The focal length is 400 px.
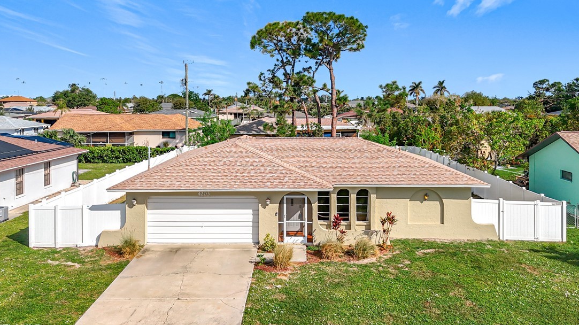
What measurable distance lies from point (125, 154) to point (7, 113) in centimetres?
5779

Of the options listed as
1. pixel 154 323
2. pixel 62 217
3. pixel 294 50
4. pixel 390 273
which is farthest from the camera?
pixel 294 50

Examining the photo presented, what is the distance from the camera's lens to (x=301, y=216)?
1427cm

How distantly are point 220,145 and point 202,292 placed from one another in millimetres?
8297

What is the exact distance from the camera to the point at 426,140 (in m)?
37.8

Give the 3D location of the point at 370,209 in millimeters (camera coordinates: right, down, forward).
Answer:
(2938, 1687, 14221)

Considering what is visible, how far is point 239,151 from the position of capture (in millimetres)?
15631

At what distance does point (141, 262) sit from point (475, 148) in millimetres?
20629

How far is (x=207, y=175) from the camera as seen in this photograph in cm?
1385

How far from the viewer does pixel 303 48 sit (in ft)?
128

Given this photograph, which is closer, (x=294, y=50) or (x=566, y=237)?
(x=566, y=237)

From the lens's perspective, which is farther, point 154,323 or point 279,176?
point 279,176

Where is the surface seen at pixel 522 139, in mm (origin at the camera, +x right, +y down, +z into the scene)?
(14155, -1414, 23656)

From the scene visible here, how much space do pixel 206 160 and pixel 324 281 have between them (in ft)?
21.9

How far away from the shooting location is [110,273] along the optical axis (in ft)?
37.5

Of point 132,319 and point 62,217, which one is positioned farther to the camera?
point 62,217

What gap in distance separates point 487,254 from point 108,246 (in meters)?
12.6

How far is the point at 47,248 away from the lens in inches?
530

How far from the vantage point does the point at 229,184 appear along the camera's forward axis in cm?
1325

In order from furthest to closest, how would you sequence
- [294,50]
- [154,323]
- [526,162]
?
[294,50] > [526,162] > [154,323]

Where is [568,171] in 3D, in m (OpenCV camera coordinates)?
(13.38, 0.42, 18.64)

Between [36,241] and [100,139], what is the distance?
119ft

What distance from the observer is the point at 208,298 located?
387 inches
